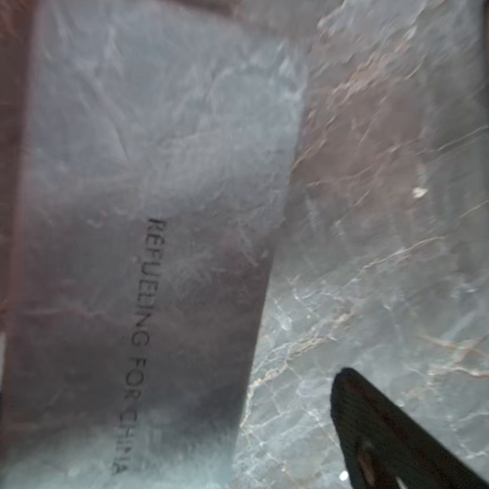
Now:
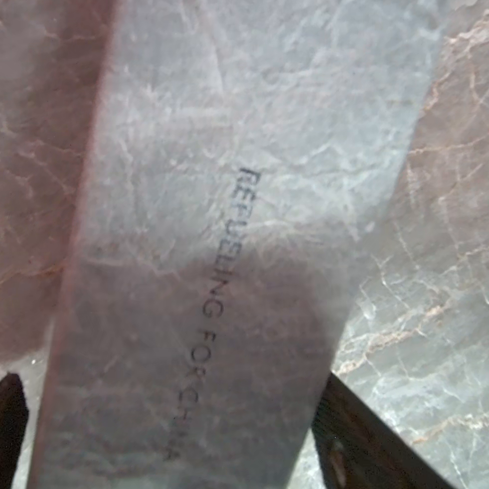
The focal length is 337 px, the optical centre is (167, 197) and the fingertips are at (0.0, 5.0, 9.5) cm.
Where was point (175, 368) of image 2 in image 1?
[113, 394]
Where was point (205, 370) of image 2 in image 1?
[140, 391]
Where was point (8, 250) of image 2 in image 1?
out of view
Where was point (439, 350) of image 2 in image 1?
[349, 351]
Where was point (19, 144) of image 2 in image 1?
out of view
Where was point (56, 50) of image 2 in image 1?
out of view
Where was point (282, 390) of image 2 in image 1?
[210, 398]
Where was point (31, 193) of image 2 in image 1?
out of view
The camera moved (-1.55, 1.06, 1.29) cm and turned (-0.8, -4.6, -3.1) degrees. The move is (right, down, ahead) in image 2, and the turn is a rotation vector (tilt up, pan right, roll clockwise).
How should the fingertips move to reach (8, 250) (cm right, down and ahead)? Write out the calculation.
Same point in image 1: out of view, so can't triangulate
Depth ≈ 10.4 cm
Right of the camera = (x - centre x) · depth / focal length = (8 - 167) · 10.4 / 337 = -4.9 cm
Down from the camera = (y - centre y) · depth / focal length = (250 - 197) · 10.4 / 337 = 1.6 cm
From the fingertips = (right, down, depth) - fingertips = (-4.9, 1.6, 10.4) - (0.0, 5.0, 9.5) = (-4.9, -3.4, 0.9) cm
Between the fingers? no
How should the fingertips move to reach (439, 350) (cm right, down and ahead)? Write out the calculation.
Same point in image 1: (349, 351)
Lens distortion: small
With the camera's turn undone = (349, 351) rotated by (0.8, 4.6, 3.1) degrees = (375, 363)
Disparity in x = 375 - 439 = -64 px
Pixels from centre = 375 - 167 = 208 px
Depth = (focal length · move right - pixels from centre · move ahead) / disparity = (337 · (-1.55) - 208 · 1.29) / (-64) = (-522.35 - 268.32) / (-64) = -790.67 / (-64) = 12.4 cm
Right of the camera ≈ 10.1 cm
Down from the camera ≈ 5.2 cm
From the fingertips = (right, down, depth) - fingertips = (10.1, 5.2, 12.4) - (0.0, 5.0, 9.5) = (10.1, 0.2, 2.9) cm
Between the fingers? no
